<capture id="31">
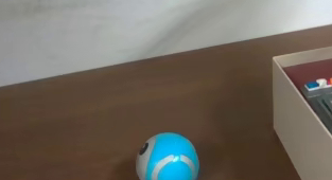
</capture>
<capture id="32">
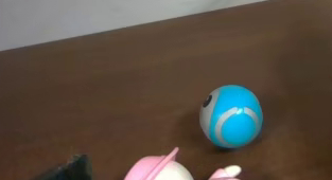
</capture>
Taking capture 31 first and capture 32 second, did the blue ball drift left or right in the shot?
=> right
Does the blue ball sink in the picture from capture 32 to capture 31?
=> yes
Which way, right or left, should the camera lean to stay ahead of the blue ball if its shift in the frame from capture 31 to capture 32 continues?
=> right
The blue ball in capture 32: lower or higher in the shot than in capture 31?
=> higher
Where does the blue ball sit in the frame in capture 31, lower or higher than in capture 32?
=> lower
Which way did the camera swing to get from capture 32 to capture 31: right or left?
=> right
